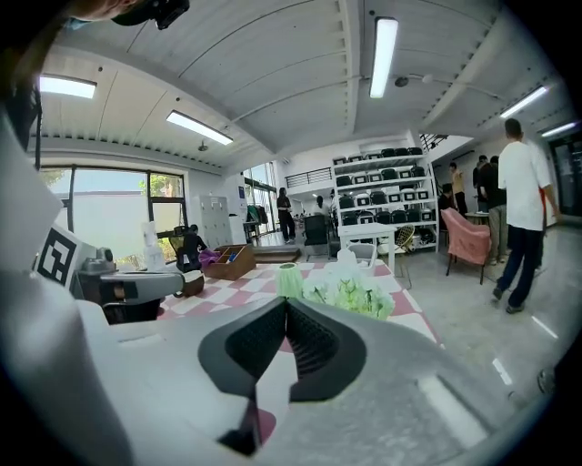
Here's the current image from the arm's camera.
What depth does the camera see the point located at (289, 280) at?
Roughly 0.2 meters.
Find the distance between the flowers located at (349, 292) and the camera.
Roughly 0.2 meters.
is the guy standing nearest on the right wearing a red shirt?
No, his shirt is white.
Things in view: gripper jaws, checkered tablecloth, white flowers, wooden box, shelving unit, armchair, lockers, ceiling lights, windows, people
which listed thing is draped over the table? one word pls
Tablecloth
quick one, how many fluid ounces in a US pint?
A US pint is 16 US fluid ounces.
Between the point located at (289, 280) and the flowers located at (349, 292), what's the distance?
Roughly 0.1 meters.
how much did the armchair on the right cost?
Can't tell the armchair's price from a photo.
